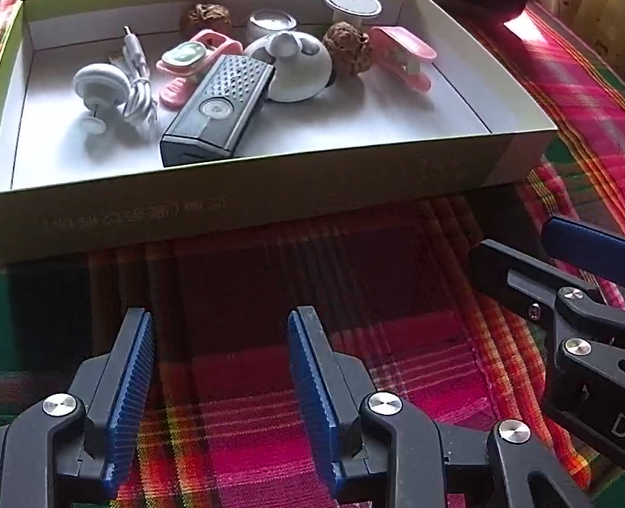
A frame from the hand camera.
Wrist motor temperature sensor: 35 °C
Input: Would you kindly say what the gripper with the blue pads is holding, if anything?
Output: The gripper isn't holding anything; its jaws are open and empty.
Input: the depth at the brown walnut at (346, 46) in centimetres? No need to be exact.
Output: 20
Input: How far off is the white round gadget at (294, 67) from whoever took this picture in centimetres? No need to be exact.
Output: 19
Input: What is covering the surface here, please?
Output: A colourful plaid cloth.
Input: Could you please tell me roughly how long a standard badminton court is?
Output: About 13.4 metres.
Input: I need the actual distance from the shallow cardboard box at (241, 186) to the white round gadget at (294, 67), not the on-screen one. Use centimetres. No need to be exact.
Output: 9
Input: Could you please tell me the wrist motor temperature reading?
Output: It is 35 °C.
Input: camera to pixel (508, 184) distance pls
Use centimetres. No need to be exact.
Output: 21
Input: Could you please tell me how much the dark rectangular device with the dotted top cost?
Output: Sorry, the photo can't show that.
